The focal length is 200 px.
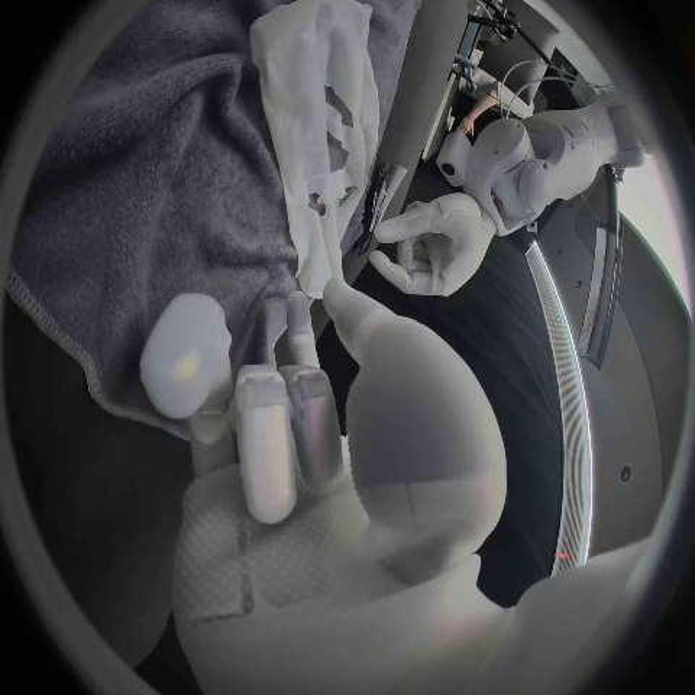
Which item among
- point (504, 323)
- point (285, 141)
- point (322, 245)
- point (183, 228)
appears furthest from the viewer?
point (504, 323)

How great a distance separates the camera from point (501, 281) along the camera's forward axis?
1201mm

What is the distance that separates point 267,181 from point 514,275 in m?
1.98

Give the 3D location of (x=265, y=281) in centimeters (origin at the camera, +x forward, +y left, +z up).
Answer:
(13.9, 5.8, 4.0)

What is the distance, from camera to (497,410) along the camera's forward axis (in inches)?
35.23

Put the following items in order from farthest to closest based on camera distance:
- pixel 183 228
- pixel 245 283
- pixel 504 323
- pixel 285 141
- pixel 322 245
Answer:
1. pixel 504 323
2. pixel 322 245
3. pixel 245 283
4. pixel 285 141
5. pixel 183 228

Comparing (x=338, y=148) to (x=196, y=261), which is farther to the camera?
(x=338, y=148)

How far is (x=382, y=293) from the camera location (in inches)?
37.80

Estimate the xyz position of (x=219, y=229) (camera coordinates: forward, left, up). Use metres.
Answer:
(0.082, 0.064, 0.049)

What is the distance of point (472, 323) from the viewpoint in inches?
40.58

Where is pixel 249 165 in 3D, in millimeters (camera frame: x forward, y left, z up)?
(77, 48, 74)

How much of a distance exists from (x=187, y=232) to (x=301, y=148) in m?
0.08

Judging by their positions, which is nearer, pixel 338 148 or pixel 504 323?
pixel 338 148

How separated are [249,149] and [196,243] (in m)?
0.05

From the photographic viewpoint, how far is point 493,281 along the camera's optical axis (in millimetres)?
1176

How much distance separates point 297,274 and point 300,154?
3.44 inches

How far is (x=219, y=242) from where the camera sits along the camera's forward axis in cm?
8.6

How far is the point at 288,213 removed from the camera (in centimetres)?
12.4

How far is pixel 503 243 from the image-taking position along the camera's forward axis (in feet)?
4.47

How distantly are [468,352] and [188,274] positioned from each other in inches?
47.08

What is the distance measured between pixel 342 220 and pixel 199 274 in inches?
7.01

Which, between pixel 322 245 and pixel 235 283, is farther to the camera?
pixel 322 245

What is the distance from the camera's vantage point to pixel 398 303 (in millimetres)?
971
